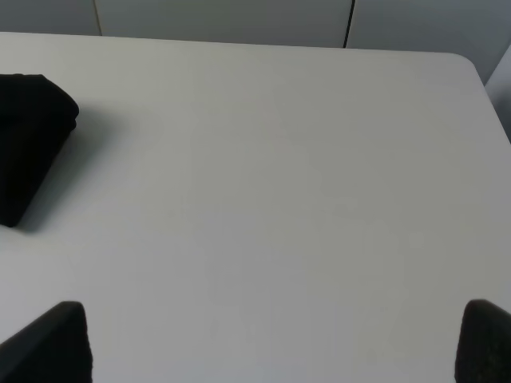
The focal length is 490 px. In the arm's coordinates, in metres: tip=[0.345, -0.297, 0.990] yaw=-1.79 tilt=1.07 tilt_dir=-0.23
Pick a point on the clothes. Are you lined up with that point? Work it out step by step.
Clothes: pixel (27, 136)
Spot straight below the gripper: below the picture
Offset right in the picture ≈ -0.195 m
Offset up in the picture ≈ 0.266 m
Picture right, in the arm's axes = (cos(yaw), sin(yaw)) = (cos(-1.79), sin(-1.79)) = (-0.217, -0.976)
Picture up, in the arm's axes = (-sin(yaw), cos(yaw)) = (0.976, -0.217)
Move = offset right × picture right + offset up × picture up = -0.195 × (-0.217, -0.976) + 0.266 × (0.976, -0.217) = (0.302, 0.133) m
Target = tip + move = (0.345, -0.297) + (0.302, 0.133) = (0.647, -0.164) m
Distance to move = √(0.302² + 0.133²) = 0.330 m
Lined up (within 0.02 m)? 0.330 ≥ 0.02, so no
